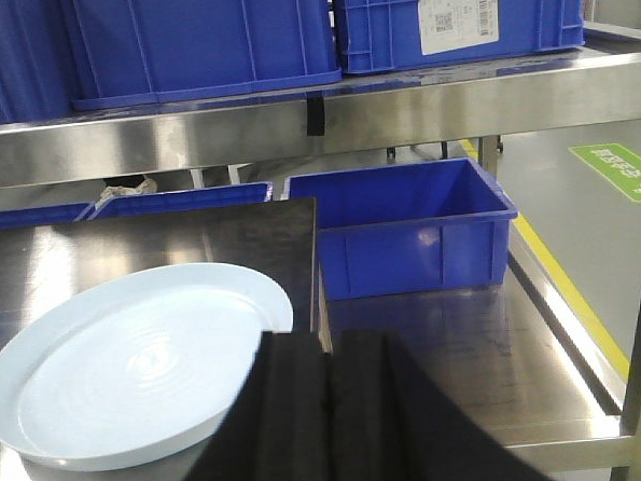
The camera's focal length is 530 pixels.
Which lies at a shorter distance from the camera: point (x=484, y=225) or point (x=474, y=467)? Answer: Pretty sure it's point (x=474, y=467).
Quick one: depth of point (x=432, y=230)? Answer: The depth is 41.9 inches.
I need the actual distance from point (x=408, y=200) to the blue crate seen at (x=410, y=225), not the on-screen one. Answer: Around 7.9 inches, point to point.
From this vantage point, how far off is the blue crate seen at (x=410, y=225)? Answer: It's 41.7 inches away.
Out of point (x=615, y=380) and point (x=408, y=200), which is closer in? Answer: point (x=615, y=380)
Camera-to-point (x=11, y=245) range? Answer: That's 22.3 inches.
